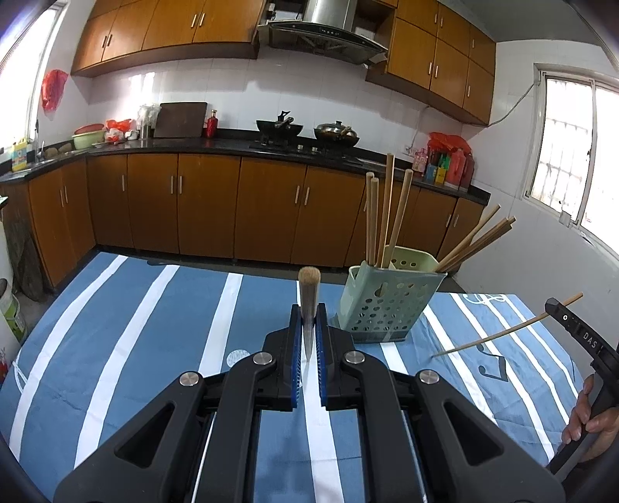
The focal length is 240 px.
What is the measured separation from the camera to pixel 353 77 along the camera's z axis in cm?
151.0

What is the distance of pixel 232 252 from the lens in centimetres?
148.8

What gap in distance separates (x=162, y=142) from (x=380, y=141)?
1.678 meters

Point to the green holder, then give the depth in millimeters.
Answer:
(389,306), 311 millimeters

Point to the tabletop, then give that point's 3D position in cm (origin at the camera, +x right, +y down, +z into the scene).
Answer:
[135,329], at (-24.7, 11.2, 26.3)

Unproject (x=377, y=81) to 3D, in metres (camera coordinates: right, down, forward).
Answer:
(0.533, -1.323, 1.459)

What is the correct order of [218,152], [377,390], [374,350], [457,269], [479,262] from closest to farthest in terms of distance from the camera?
1. [377,390]
2. [374,350]
3. [218,152]
4. [479,262]
5. [457,269]

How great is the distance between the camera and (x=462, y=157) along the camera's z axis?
61.16 inches

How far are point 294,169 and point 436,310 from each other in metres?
1.079

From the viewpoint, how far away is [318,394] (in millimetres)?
253

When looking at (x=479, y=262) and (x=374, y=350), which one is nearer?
(x=374, y=350)

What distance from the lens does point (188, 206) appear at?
127.9 cm

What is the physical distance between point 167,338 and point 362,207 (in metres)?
1.364

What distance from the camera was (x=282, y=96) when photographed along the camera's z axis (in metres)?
1.523

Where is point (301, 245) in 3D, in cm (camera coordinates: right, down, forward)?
(-4.5, -3.4, 153.7)

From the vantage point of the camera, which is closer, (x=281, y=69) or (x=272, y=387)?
(x=272, y=387)

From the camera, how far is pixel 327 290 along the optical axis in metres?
0.450

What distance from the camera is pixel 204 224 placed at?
53.28 inches

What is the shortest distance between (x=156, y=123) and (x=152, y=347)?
6.063 ft

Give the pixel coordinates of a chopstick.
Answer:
[308, 294]
